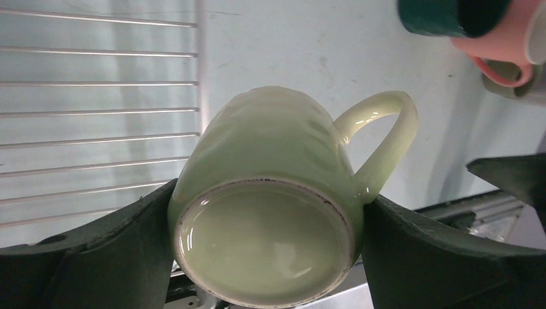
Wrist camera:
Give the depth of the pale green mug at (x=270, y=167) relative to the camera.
Around 93 millimetres
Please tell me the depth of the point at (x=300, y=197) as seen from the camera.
Around 94 millimetres
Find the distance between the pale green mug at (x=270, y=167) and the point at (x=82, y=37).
Around 242 millimetres
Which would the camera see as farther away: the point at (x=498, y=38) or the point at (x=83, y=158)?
The point at (x=498, y=38)
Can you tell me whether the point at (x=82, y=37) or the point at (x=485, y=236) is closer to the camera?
The point at (x=82, y=37)
